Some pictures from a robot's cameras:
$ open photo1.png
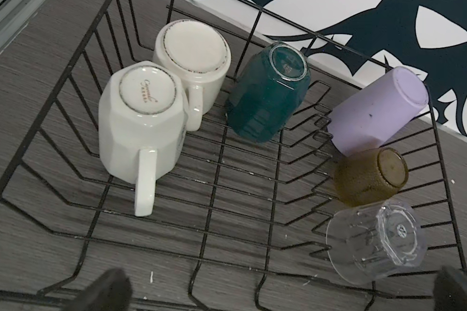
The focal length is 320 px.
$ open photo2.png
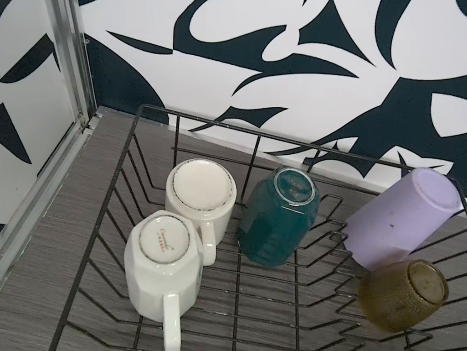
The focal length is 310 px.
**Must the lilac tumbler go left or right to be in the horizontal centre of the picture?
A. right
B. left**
B. left

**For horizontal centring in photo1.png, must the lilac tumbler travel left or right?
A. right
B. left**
B. left

